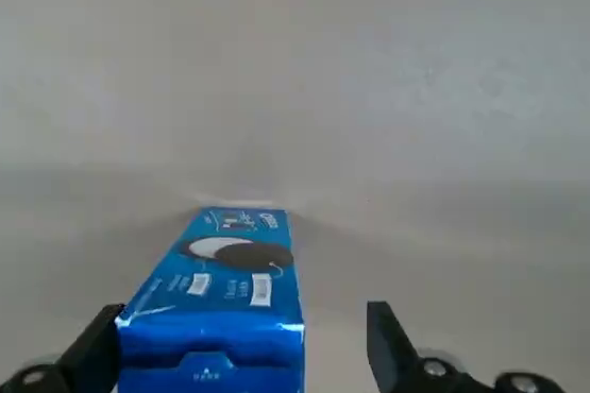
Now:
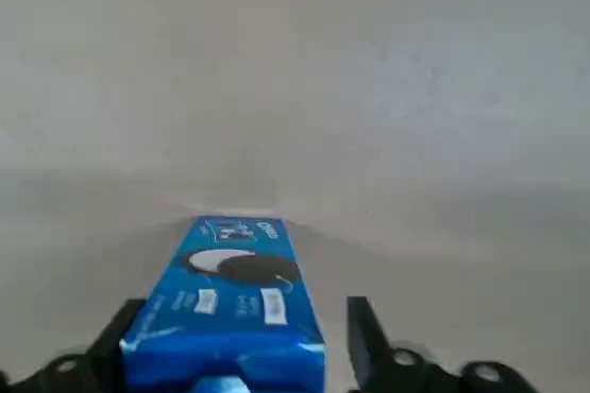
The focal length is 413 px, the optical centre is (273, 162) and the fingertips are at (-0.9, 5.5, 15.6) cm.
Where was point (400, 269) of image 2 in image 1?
[401, 261]
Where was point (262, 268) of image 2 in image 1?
[256, 255]
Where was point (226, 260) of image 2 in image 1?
[224, 248]
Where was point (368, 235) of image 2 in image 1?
[369, 227]
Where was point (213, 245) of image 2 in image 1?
[214, 234]
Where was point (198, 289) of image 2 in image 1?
[193, 273]
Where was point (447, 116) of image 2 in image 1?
[448, 112]
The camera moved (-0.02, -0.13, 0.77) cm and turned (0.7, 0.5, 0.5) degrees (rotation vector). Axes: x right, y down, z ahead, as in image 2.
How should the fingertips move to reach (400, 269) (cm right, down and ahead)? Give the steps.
Match in image 1: (401, 261)
Lens distortion: small
With the camera's turn undone = (401, 261) rotated by (-0.7, -0.5, -0.5) degrees = (398, 265)
Parallax in y = 265 - 269 = -4 px, too small to triangulate
Depth ≈ 29.6 cm
Right of the camera = (x - centre x) × depth / focal length = (400 - 273) × 29.6 / 413 = 9.1 cm
Down from the camera = (y - centre y) × depth / focal length = (269 - 162) × 29.6 / 413 = 7.7 cm
Offset = (right, down, depth) - fingertips = (9.1, 7.7, 29.6) - (-0.9, 5.5, 15.6) = (10.0, 2.2, 14.0) cm
Would the fingertips close on that exact spot? no
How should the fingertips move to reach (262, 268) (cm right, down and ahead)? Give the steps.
Match in image 1: (256, 255)
Lens distortion: small
With the camera's turn undone = (256, 255) rotated by (-0.7, -0.5, -0.5) degrees = (253, 261)
Parallax in x = 253 - 262 = -9 px, too small to triangulate
Depth ≈ 19.2 cm
Right of the camera = (x - centre x) × depth / focal length = (262 - 273) × 19.2 / 413 = -0.5 cm
Down from the camera = (y - centre y) × depth / focal length = (268 - 162) × 19.2 / 413 = 4.9 cm
Offset = (right, down, depth) - fingertips = (-0.5, 4.9, 19.2) - (-0.9, 5.5, 15.6) = (0.4, -0.6, 3.6) cm
Would the fingertips close on that exact spot? no
